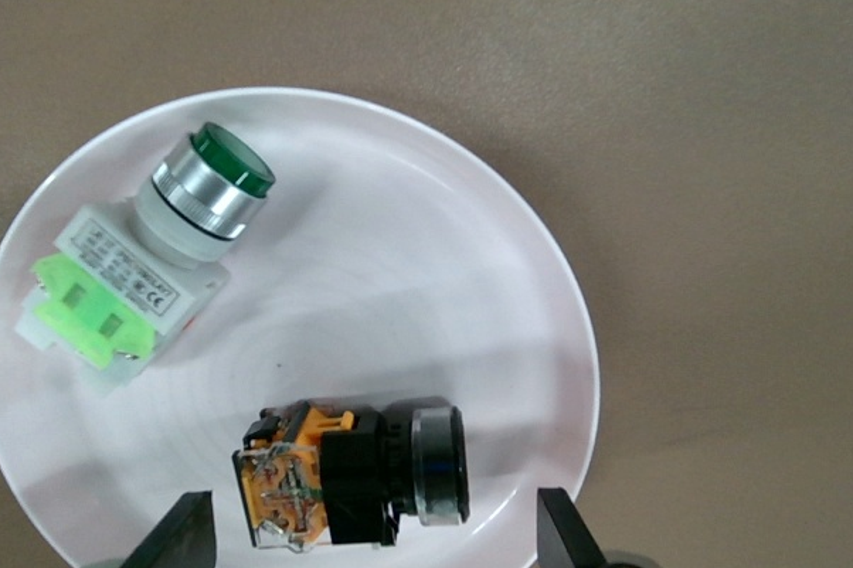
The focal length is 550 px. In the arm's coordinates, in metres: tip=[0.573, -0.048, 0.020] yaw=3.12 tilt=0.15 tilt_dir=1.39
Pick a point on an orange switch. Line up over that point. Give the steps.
Orange switch: pixel (350, 476)
Going straight down, the gripper lands at: (375, 499)
Offset right in the picture ≈ -0.006 m
Offset up in the picture ≈ 0.009 m
Picture right, in the arm's axes = (cos(yaw), sin(yaw)) = (cos(3.12), sin(3.12)) = (-1.000, 0.022)
Picture up, in the arm's axes = (-sin(yaw), cos(yaw)) = (-0.022, -1.000)
Move = offset right * picture right + offset up * picture up = -0.006 * (-1.000, 0.022) + 0.009 * (-0.022, -1.000) = (0.006, -0.009) m
New position = tip + move = (0.573, -0.048) + (0.006, -0.009) = (0.579, -0.057) m
Length of the move = sqrt(0.006^2 + (-0.009)^2) = 0.011 m
Already lined up (within 0.02 m)? 0.011 < 0.02, so yes
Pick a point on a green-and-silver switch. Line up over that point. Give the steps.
Green-and-silver switch: pixel (167, 247)
Going straight down, the gripper lands at: (375, 499)
Offset right in the picture ≈ -0.052 m
Offset up in the picture ≈ 0.077 m
Picture right, in the arm's axes = (cos(yaw), sin(yaw)) = (cos(3.12), sin(3.12)) = (-1.000, 0.022)
Picture up, in the arm's axes = (-sin(yaw), cos(yaw)) = (-0.022, -1.000)
Move = offset right * picture right + offset up * picture up = -0.052 * (-1.000, 0.022) + 0.077 * (-0.022, -1.000) = (0.050, -0.078) m
New position = tip + move = (0.573, -0.048) + (0.050, -0.078) = (0.623, -0.126) m
Length of the move = sqrt(0.050^2 + (-0.078)^2) = 0.093 m
Already lined up (within 0.02 m)? 0.093 >= 0.02, so no
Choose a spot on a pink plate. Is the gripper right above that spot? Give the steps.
Pink plate: pixel (422, 241)
Going straight down, the gripper lands at: (375, 499)
Offset right in the picture ≈ 0.015 m
Offset up in the picture ≈ 0.073 m
Picture right, in the arm's axes = (cos(yaw), sin(yaw)) = (cos(3.12), sin(3.12)) = (-1.000, 0.022)
Picture up, in the arm's axes = (-sin(yaw), cos(yaw)) = (-0.022, -1.000)
Move = offset right * picture right + offset up * picture up = 0.015 * (-1.000, 0.022) + 0.073 * (-0.022, -1.000) = (-0.017, -0.073) m
New position = tip + move = (0.573, -0.048) + (-0.017, -0.073) = (0.556, -0.121) m
Length of the move = sqrt((-0.017)^2 + (-0.073)^2) = 0.075 m
Lined up (within 0.02 m)? 0.075 >= 0.02, so no
